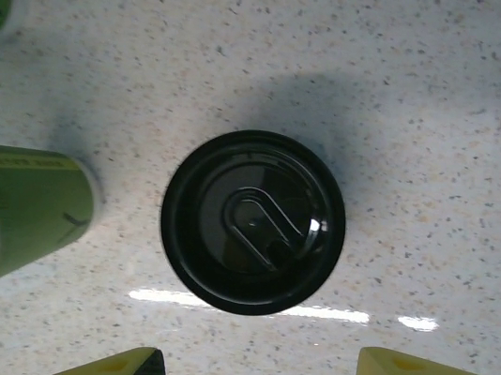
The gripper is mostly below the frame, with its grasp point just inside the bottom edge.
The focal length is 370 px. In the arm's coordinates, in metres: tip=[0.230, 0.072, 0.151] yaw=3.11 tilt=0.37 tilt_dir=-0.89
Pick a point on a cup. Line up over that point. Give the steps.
Cup: at (22, 203)
Where the gripper would land: (303, 266)
Error right in the image ~ -0.140 m
Error up in the image ~ 0.032 m
Image right, in the arm's axes = (cos(yaw), sin(yaw)) = (cos(3.11), sin(3.11)) = (-1.000, 0.032)
Image up, in the arm's axes = (-sin(yaw), cos(yaw)) = (-0.032, -1.000)
Move = error right * image right + error up * image up = -0.140 * (-1.000, 0.032) + 0.032 * (-0.032, -1.000) = (0.139, -0.036) m
New position = tip + move = (0.230, 0.072) + (0.139, -0.036) = (0.369, 0.036) m
Distance to move = sqrt(0.139**2 + (-0.036)**2) = 0.144 m
Already lined up (within 0.02 m)? 0.144 >= 0.02, so no
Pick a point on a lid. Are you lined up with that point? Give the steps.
Lid: at (254, 210)
Where the gripper would land: (303, 266)
Error right in the image ~ -0.027 m
Error up in the image ~ 0.026 m
Image right, in the arm's axes = (cos(yaw), sin(yaw)) = (cos(3.11), sin(3.11)) = (-1.000, 0.032)
Image up, in the arm's axes = (-sin(yaw), cos(yaw)) = (-0.032, -1.000)
Move = error right * image right + error up * image up = -0.027 * (-1.000, 0.032) + 0.026 * (-0.032, -1.000) = (0.026, -0.027) m
New position = tip + move = (0.230, 0.072) + (0.026, -0.027) = (0.256, 0.045) m
Distance to move = sqrt(0.026**2 + (-0.027)**2) = 0.037 m
Lined up (within 0.02 m)? 0.037 >= 0.02, so no
